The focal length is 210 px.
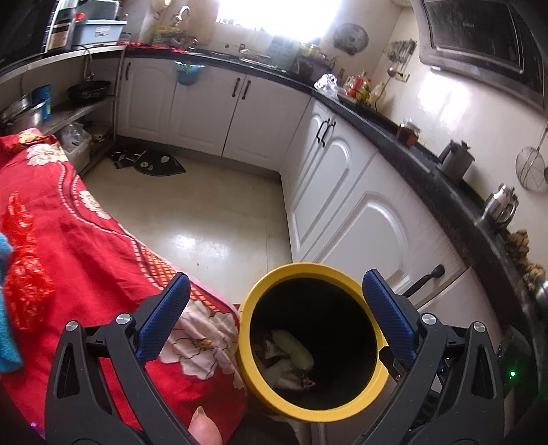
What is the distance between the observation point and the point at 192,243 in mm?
927

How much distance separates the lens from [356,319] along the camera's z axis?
1.173 feet

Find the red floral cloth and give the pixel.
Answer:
(85, 246)

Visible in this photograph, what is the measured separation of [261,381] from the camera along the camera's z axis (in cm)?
19.9

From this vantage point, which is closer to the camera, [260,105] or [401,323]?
[401,323]

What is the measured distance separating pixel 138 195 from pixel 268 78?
38.91 inches

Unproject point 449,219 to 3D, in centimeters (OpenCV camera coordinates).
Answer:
(27.6, -0.2, 24.8)

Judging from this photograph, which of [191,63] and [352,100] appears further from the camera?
[191,63]

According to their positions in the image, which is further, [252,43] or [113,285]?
[252,43]

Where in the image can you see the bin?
(260, 370)

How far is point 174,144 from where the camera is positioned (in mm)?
1266

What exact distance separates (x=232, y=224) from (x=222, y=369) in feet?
3.15

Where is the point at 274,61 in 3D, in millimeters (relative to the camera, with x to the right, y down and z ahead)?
(0, -1284, 1337)

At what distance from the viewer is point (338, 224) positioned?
25.15 inches

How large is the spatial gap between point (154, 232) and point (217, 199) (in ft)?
1.42

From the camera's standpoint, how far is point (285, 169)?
1.34 meters

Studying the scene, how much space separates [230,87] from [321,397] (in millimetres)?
1396

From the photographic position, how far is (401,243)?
37.8cm

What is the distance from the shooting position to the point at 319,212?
0.78m
